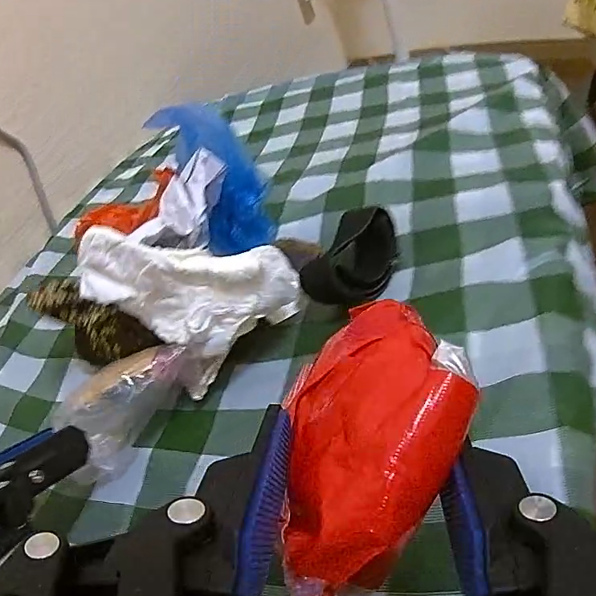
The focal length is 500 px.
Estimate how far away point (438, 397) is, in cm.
9.8
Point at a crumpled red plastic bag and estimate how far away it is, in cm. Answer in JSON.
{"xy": [377, 414], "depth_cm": 9.9}
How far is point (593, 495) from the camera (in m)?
0.153
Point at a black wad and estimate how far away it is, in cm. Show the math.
Pixel: (357, 253)
Edge pixels: (332, 241), (387, 285)
Size in the image = √((387 − 332)² + (285 − 241)²) = 70 px
Physical size ≈ 3.7 cm
Distance from the camera = focal length × physical size ÷ size in the image = 500 × 3.7 ÷ 70 = 26.4 cm
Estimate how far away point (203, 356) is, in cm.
21.8
